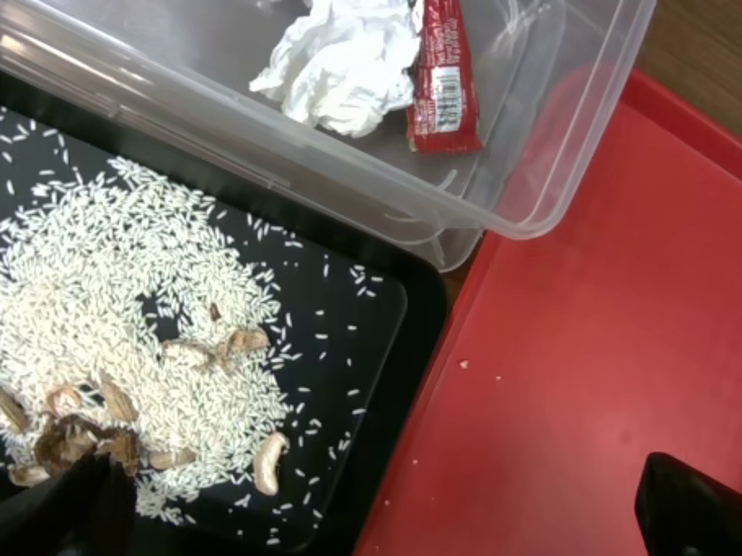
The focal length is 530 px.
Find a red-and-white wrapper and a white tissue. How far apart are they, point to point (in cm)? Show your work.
Red-and-white wrapper: at (444, 111), depth ~ 28.0 cm
White tissue: at (336, 79), depth ~ 26.1 cm
Offset across the image ~ 5.6 cm
Depth offset = 28.0 - 26.1 = 1.9 cm
Straight-line distance = sqrt(offset across the image**2 + depth offset**2) = sqrt(5.6**2 + 1.9**2) = 5.9 cm
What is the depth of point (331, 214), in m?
0.291
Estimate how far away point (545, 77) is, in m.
0.312
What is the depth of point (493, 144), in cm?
31.1
